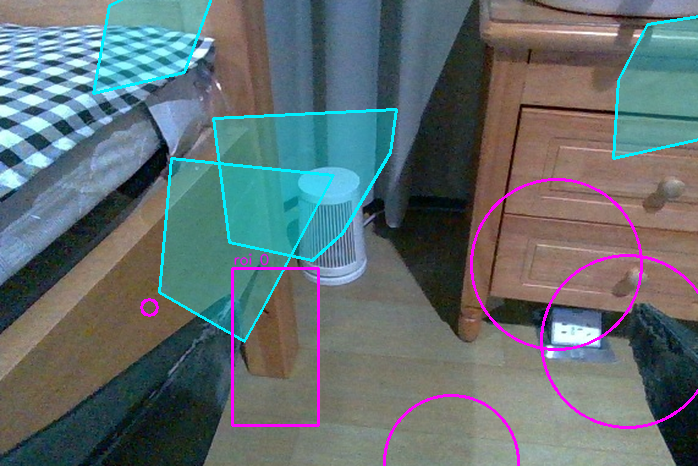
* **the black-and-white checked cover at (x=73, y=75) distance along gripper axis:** 0.247 metres
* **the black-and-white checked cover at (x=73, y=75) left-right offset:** left: 0.219 metres
